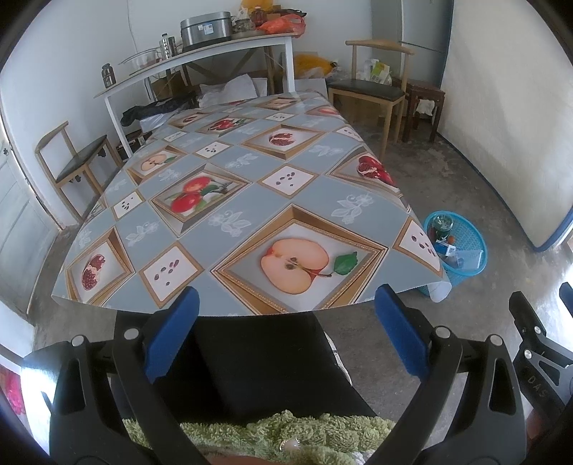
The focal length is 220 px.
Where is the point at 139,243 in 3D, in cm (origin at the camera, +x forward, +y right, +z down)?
(25.8, -20.7, 2.2)

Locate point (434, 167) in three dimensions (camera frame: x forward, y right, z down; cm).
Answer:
(113.6, 93.9, -38.3)

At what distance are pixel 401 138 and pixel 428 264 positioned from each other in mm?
1536

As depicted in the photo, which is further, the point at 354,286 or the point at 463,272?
the point at 463,272

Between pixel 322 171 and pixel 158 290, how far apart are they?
27.8 centimetres

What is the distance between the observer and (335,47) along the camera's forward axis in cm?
165.5

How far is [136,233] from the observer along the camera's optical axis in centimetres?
27.1

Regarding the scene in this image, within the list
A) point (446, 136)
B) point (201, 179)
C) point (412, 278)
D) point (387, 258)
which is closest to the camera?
point (412, 278)

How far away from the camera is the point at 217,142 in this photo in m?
0.447

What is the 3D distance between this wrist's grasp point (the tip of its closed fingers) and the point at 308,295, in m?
0.075

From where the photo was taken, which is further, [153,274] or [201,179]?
[201,179]

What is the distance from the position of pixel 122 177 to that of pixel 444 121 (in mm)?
2083

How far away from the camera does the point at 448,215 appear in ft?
1.872

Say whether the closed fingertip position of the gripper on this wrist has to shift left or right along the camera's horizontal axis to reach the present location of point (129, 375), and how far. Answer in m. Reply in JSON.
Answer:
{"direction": "left", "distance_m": 0.048}

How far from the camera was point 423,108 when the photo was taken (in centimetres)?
113.5

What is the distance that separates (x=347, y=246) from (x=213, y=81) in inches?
78.06

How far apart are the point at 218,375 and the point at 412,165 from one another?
1383 millimetres

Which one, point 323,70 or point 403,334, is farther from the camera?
point 323,70

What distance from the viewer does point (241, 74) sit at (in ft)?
5.241

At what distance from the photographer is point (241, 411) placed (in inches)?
6.07

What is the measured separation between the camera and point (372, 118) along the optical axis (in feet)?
4.876

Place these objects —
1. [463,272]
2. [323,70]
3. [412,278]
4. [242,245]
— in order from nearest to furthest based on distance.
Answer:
[412,278] < [242,245] < [463,272] < [323,70]

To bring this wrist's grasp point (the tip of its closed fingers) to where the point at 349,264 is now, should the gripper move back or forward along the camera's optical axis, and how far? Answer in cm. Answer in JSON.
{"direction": "forward", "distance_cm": 8.3}

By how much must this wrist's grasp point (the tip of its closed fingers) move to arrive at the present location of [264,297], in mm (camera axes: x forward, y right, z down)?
(68, -21, 31)

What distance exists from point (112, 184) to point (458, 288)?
1.126m

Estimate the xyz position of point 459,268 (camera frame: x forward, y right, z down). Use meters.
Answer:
(0.486, 0.499, 0.119)

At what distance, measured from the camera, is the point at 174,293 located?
204 millimetres
